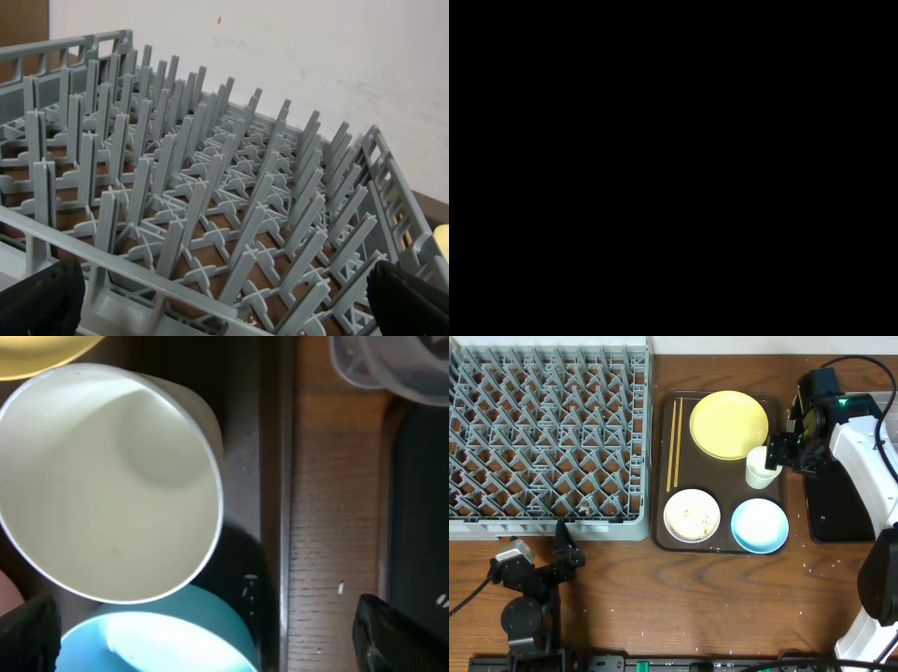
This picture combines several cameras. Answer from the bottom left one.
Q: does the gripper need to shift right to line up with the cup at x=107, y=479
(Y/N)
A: N
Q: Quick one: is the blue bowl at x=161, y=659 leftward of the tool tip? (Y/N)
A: Y
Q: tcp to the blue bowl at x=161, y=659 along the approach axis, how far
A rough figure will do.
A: 10cm
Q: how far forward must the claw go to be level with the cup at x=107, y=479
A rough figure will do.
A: 9cm
